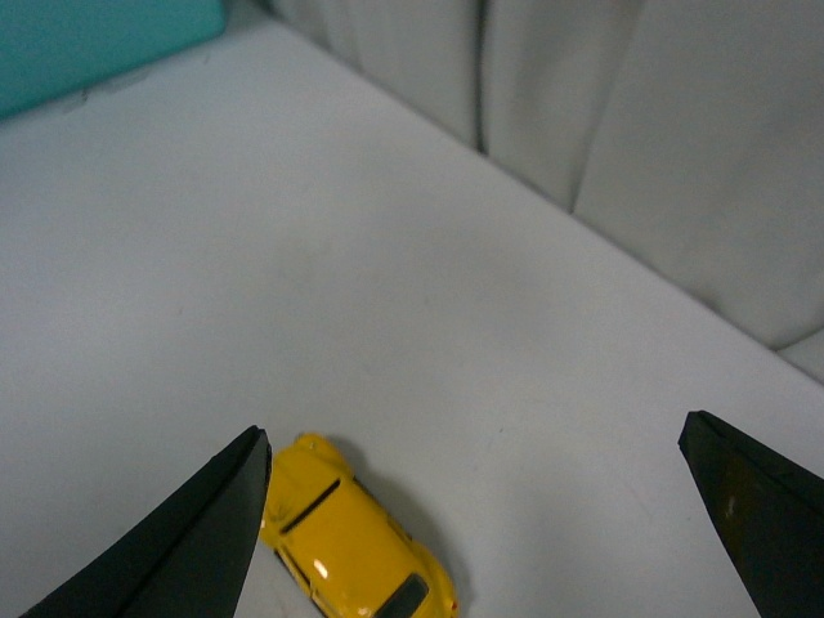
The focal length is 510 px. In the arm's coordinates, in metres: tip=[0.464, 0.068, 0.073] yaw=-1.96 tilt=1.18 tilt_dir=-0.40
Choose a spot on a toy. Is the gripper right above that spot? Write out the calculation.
Toy: pixel (354, 541)
Where the gripper would land: (420, 562)
Error right in the image ≈ -0.025 m
Error up in the image ≈ 0.005 m
Image right, in the arm's axes = (cos(yaw), sin(yaw)) = (cos(-1.96), sin(-1.96)) = (-0.379, -0.925)
Image up, in the arm's axes = (-sin(yaw), cos(yaw)) = (0.925, -0.379)
Move = error right * image right + error up * image up = -0.025 * (-0.379, -0.925) + 0.005 * (0.925, -0.379) = (0.014, 0.021) m
Target = tip + move = (0.464, 0.068) + (0.014, 0.021) = (0.478, 0.089) m
Distance to move = sqrt(0.014^2 + 0.021^2) = 0.025 m
Lined up (within 0.02 m)? 0.025 >= 0.02, so no
